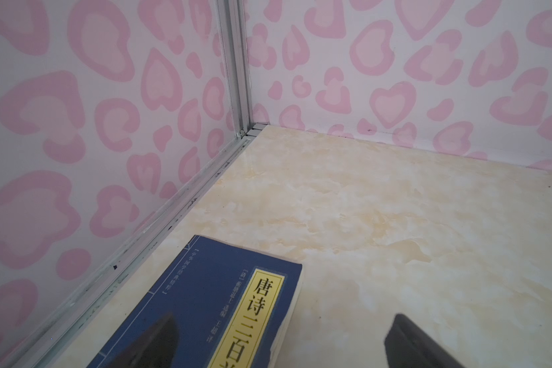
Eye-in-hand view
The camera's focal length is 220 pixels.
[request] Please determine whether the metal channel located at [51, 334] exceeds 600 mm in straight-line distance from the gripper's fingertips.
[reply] no
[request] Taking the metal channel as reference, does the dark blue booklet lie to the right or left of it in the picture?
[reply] right
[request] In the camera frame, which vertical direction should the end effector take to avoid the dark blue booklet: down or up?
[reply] up
